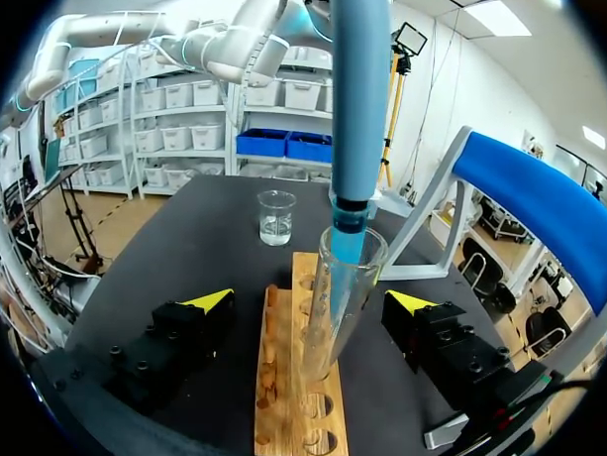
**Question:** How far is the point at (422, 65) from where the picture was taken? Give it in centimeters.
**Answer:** It's 156.1 centimeters away.

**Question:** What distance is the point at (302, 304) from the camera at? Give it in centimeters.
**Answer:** 18.0 centimeters, roughly.

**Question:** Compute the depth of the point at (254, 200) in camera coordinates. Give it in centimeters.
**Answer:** Roughly 51.6 centimeters.

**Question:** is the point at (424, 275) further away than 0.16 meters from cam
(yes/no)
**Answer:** yes

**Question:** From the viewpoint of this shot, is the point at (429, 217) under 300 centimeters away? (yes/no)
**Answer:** yes

